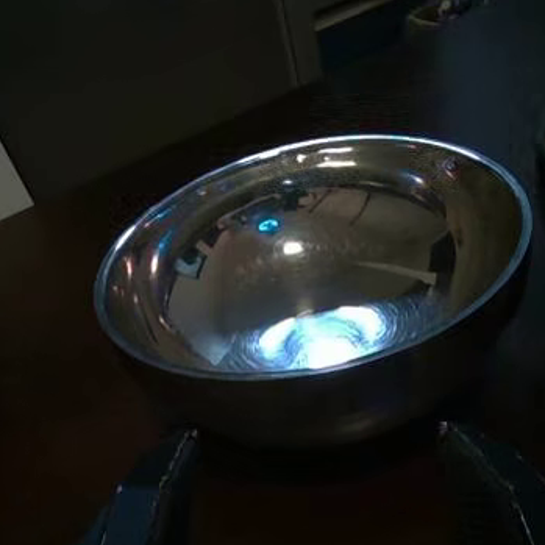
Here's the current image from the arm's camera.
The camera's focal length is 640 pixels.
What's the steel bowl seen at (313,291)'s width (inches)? Around 5.7in across.
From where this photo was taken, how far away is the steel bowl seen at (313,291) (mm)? Estimated at 290mm.
